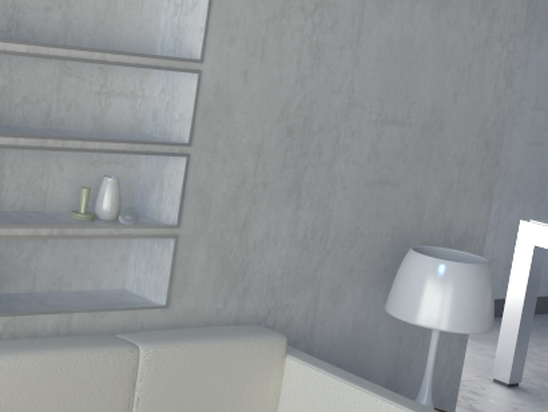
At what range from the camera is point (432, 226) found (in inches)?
173

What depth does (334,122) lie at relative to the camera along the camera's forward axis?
3.96m

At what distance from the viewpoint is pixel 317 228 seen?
158 inches

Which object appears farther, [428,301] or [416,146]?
[416,146]

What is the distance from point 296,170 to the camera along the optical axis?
3.88m

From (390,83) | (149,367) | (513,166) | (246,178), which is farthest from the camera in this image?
(513,166)

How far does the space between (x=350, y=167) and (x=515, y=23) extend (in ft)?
3.04

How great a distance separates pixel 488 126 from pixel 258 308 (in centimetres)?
120

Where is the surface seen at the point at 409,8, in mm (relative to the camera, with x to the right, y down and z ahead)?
(454, -667, 4085)

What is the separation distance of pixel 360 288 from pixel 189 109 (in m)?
1.03

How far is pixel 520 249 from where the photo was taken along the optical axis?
5.95m

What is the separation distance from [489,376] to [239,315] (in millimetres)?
2650

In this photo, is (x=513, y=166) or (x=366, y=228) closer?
(x=366, y=228)

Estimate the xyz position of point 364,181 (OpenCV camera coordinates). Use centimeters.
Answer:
(30, -8, 411)

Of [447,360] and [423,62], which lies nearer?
[423,62]

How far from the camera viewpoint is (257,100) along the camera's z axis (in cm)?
371

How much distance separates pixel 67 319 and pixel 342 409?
845 mm

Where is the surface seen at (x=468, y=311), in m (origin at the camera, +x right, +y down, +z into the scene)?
(0.60, 0.33, 3.82)

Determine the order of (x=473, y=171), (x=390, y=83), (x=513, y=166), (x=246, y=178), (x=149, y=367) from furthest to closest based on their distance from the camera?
(x=513, y=166) → (x=473, y=171) → (x=390, y=83) → (x=246, y=178) → (x=149, y=367)

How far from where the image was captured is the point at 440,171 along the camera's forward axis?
14.3ft

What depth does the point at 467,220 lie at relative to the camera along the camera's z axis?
14.9 feet

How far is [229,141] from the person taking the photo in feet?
12.0

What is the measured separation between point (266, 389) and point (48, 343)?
789 millimetres
